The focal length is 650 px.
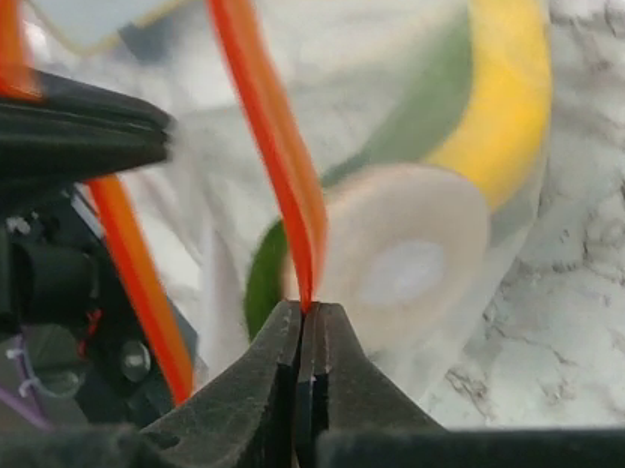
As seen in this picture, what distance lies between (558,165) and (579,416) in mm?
127

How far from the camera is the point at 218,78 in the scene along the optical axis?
0.46 meters

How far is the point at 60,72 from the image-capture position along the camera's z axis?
0.57 m

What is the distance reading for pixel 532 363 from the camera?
1.087ft

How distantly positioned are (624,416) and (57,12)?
0.46 metres

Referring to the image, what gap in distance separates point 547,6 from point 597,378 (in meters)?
0.19

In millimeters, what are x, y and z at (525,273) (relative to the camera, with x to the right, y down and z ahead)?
(112, 21, 336)

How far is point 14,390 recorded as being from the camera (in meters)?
0.57

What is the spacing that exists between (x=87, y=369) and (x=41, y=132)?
1.351ft

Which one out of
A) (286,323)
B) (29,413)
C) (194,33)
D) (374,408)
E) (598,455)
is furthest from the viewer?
(29,413)

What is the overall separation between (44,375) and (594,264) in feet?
1.46

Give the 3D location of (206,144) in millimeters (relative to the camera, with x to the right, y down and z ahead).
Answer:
(-74, -63, 464)

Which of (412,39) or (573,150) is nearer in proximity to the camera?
(573,150)

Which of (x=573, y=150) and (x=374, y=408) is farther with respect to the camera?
(x=573, y=150)

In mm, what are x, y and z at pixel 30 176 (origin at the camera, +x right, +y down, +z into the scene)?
(-71, -15, 167)

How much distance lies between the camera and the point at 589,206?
31.9cm

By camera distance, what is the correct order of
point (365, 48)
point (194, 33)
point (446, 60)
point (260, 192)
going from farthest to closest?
point (194, 33)
point (260, 192)
point (365, 48)
point (446, 60)

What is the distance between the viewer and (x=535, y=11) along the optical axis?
0.33m

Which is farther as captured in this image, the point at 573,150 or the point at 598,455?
the point at 573,150

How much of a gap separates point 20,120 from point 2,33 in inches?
0.73

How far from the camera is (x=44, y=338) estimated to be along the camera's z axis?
551 mm

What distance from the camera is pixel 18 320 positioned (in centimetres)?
44.3

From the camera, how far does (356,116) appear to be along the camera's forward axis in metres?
0.40
